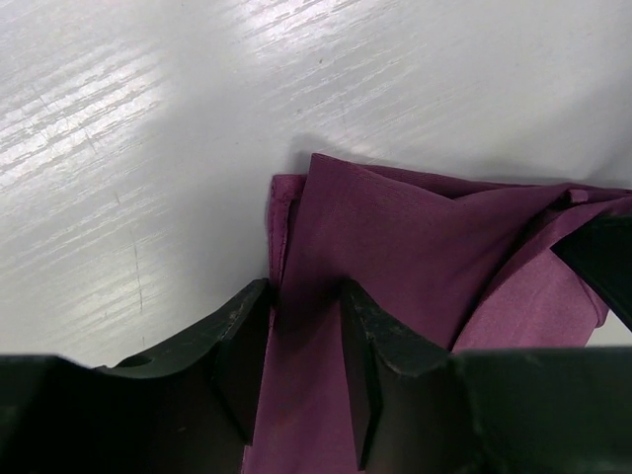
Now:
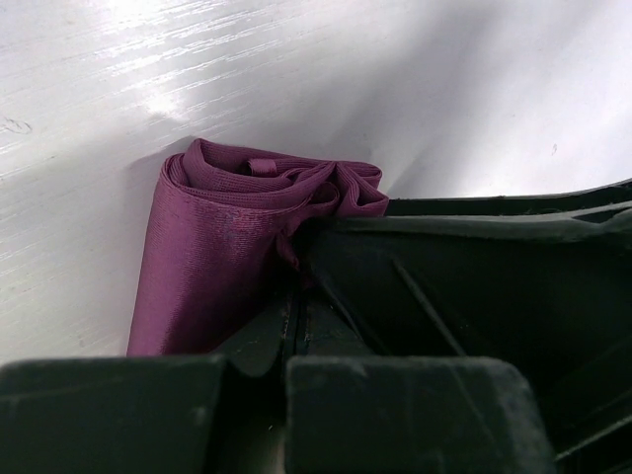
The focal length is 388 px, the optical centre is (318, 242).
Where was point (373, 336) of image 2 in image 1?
moved
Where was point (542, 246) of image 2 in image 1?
moved
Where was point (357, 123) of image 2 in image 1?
[613, 169]
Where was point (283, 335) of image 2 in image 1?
on the gripper
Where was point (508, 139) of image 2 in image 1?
out of view
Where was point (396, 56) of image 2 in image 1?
out of view
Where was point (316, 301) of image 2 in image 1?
on the gripper
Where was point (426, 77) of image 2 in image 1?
out of view
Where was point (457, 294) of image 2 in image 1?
out of view
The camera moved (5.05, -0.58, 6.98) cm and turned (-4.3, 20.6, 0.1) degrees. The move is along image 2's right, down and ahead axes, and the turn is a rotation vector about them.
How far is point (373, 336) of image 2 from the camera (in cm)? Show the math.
Same point in image 1: it moved, so can't triangulate
Estimated depth ≈ 10.3 cm
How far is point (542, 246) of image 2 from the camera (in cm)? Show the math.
Same point in image 1: it moved, so can't triangulate
Estimated depth ≈ 8.1 cm
